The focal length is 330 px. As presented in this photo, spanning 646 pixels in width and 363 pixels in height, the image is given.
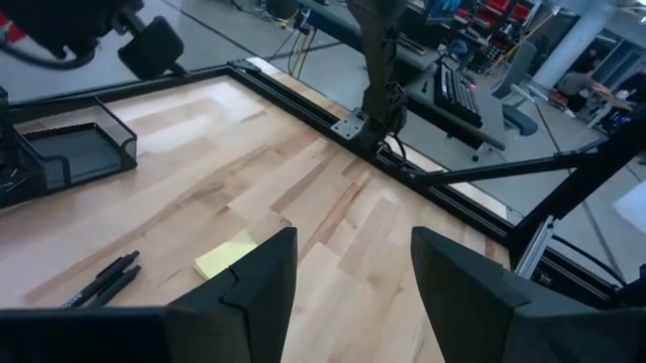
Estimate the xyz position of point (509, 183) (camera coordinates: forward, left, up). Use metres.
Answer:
(2.734, -1.544, 0.016)

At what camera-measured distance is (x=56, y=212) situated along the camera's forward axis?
1.150 ft

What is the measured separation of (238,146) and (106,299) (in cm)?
32.0

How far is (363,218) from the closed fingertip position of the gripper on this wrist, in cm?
44.8

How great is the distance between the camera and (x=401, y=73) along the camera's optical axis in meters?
1.066

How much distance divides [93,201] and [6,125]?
11.9cm

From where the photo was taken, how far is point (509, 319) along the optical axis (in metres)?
0.058

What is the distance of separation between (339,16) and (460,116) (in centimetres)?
49.3

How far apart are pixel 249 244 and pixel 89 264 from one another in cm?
16.9

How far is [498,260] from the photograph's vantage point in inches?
24.21

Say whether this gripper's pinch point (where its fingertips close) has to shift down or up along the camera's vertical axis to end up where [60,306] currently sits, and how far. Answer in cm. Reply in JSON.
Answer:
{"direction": "down", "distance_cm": 8.9}

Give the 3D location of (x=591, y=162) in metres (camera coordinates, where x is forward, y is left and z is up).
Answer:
(0.562, -0.463, 0.038)

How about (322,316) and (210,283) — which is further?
(322,316)

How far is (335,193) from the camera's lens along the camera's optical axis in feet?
1.890

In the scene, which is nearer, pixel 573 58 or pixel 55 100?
pixel 55 100

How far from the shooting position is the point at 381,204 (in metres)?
0.603

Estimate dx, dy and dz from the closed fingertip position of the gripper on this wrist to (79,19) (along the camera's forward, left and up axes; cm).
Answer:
(13.8, 19.9, 14.6)

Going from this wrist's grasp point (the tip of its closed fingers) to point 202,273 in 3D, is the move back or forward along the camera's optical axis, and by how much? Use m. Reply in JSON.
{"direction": "forward", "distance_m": 0.254}

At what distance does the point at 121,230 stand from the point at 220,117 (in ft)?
1.002

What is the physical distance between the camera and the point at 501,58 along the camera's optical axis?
12.696ft

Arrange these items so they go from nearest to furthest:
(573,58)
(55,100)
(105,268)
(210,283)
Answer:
1. (210,283)
2. (105,268)
3. (55,100)
4. (573,58)

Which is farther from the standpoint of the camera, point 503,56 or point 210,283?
point 503,56

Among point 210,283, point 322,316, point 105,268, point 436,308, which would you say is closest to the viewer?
point 210,283

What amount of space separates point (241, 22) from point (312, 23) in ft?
9.568

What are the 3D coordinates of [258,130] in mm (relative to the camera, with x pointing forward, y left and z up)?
(628, 129, 104)

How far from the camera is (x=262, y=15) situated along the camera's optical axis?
13.398 ft

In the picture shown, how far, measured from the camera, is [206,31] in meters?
3.027
